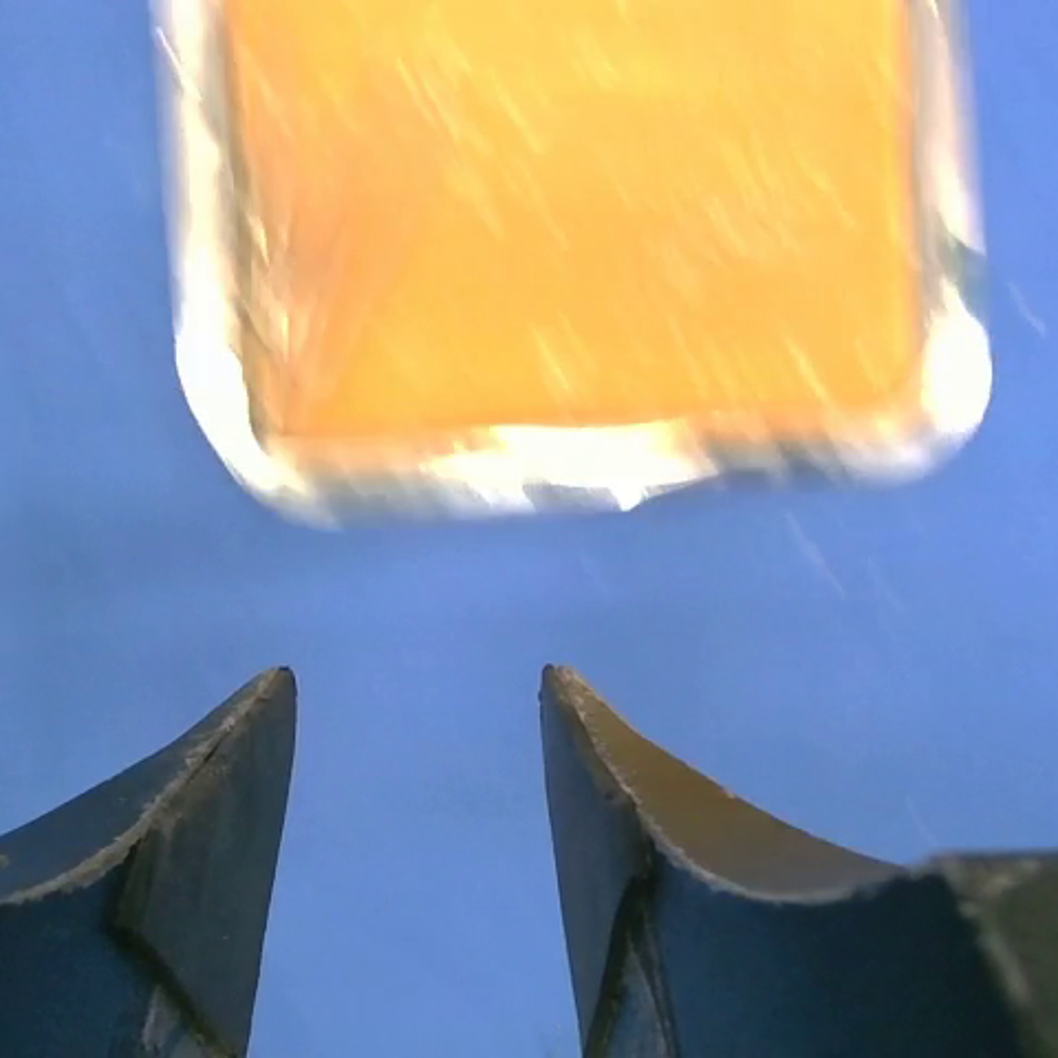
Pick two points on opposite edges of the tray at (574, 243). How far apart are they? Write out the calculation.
True size ~ 26.7 cm
Edge pixels: (173, 266), (975, 225)
Size in pixels = sqrt((975 - 173)**2 + (266 - 225)**2) = 803 px
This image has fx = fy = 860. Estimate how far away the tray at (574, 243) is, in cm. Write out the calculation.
Depth = focal length * true size / size in pixels = 860 * 26.7 / 803 = 28.6 cm
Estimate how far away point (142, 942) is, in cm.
7.3
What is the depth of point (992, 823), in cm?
31.2
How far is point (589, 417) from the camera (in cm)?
28.7
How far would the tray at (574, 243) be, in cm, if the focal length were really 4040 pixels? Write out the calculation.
Depth = focal length * true size / size in pixels = 4040 * 26.7 / 803 = 134.3 cm
